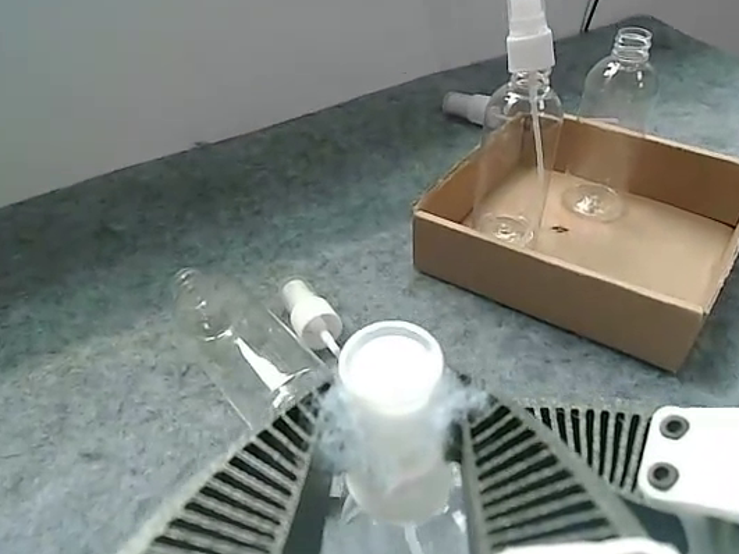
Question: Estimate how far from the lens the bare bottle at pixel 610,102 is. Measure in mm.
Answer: 370 millimetres

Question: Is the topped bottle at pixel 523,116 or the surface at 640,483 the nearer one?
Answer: the surface at 640,483

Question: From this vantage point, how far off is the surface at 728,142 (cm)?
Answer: 47.2 centimetres

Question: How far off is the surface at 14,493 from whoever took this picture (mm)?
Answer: 261 millimetres

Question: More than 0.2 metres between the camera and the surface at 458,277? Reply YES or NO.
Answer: YES

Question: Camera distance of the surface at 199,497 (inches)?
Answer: 3.5 inches

